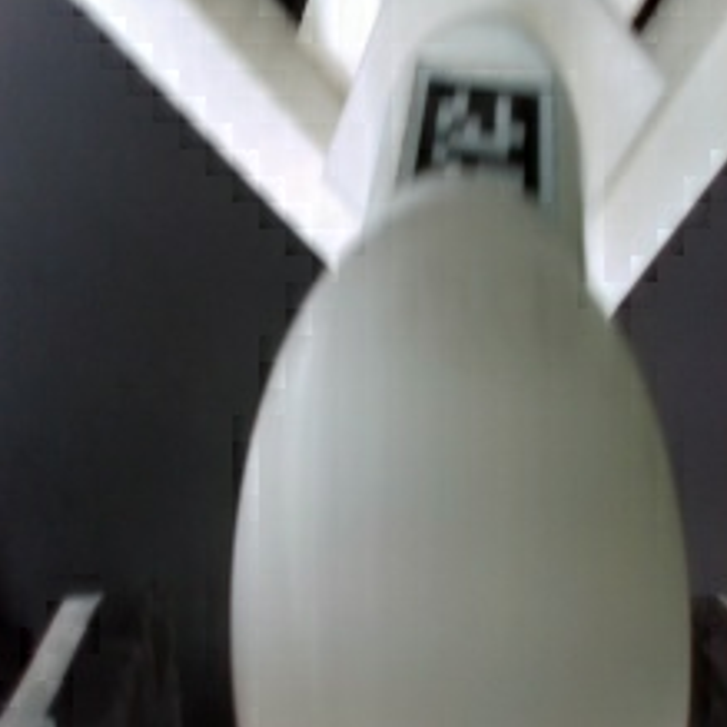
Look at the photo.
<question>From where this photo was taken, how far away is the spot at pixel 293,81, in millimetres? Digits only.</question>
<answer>169</answer>
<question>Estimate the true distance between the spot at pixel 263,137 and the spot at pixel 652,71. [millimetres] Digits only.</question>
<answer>110</answer>
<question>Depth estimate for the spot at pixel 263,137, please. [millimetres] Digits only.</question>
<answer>169</answer>
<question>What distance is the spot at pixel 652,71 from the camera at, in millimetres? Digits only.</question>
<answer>112</answer>
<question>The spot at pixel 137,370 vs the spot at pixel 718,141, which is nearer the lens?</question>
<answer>spot at pixel 718,141</answer>
